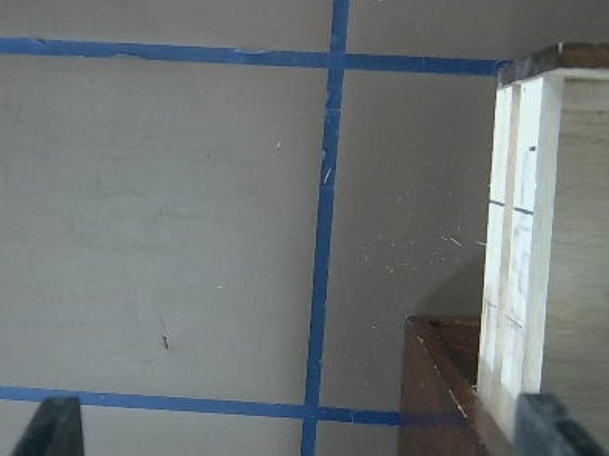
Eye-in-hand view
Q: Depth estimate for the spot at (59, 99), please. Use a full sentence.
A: From the lens, the spot at (59, 99) is about 454 millimeters away.
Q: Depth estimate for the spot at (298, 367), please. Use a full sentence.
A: From the lens, the spot at (298, 367) is about 489 millimeters away.
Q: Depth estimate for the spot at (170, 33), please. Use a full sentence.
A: From the lens, the spot at (170, 33) is about 449 millimeters away.
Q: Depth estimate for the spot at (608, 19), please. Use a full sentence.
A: From the lens, the spot at (608, 19) is about 457 millimeters away.
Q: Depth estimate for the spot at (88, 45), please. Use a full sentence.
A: From the lens, the spot at (88, 45) is about 449 millimeters away.
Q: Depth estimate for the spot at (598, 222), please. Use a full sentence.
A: From the lens, the spot at (598, 222) is about 353 millimeters away.
